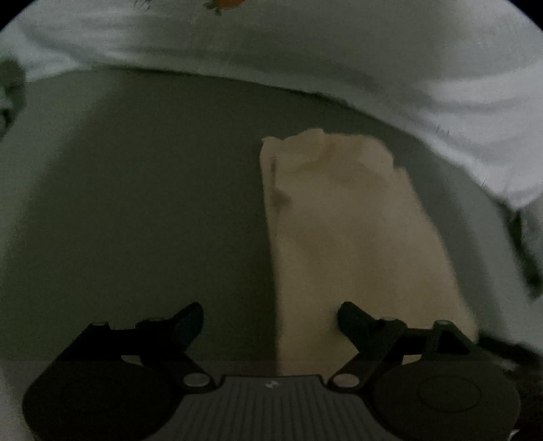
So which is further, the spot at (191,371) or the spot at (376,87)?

the spot at (376,87)

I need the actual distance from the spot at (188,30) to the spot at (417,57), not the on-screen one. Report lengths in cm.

40.2 centimeters

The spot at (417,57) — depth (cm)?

31.0 centimeters

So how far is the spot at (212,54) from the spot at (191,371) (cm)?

47.4 centimeters

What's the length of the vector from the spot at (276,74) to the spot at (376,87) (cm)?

18.9 centimeters

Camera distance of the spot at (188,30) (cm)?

30.2 centimeters

